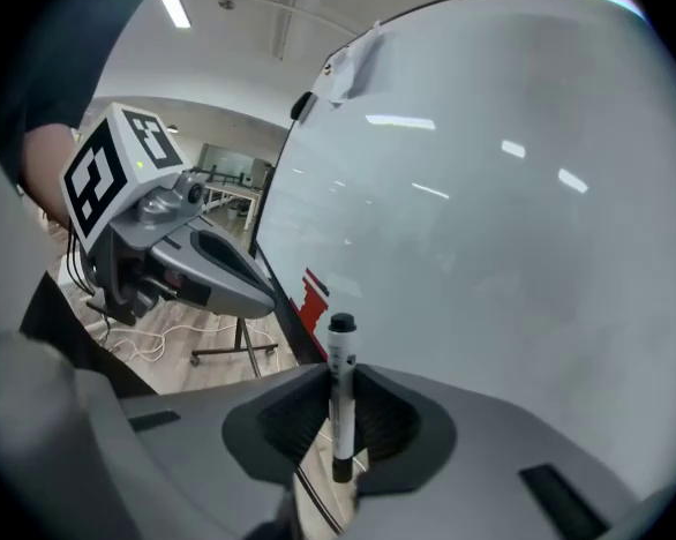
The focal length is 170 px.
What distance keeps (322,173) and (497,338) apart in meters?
0.41

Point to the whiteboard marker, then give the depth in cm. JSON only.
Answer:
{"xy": [340, 349], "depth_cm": 9.7}

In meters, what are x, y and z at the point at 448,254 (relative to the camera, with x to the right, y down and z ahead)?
(0.109, -0.016, 0.156)

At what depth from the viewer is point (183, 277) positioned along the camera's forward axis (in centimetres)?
8.7

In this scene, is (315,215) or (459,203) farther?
(315,215)

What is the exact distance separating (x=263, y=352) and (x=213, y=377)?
0.40 metres

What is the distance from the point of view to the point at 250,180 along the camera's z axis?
459.9cm

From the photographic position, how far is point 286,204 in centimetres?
50.2

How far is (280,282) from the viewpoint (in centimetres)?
46.7

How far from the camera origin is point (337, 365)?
0.10 m

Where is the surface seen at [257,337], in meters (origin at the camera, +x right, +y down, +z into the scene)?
(-0.635, 0.528, 1.249)

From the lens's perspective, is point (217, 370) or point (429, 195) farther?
point (217, 370)

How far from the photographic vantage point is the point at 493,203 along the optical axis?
0.406 ft

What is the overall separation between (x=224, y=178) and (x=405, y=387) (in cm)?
571.5

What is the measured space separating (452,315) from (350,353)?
114 millimetres

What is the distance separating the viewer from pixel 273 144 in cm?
411.1

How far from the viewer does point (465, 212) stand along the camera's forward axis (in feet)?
0.47

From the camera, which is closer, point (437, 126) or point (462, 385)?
point (462, 385)
